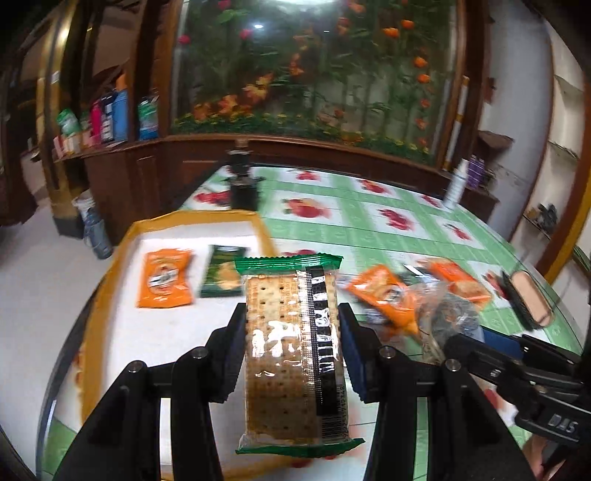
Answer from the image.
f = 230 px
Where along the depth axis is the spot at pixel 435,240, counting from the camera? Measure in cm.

42.1 cm

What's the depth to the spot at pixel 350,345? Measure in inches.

3.5 in

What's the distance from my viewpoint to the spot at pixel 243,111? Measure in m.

1.112 m

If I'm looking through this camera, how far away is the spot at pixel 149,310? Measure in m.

0.201 m

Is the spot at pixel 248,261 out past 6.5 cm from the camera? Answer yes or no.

yes

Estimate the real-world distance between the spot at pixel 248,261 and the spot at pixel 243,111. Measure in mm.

1292 mm

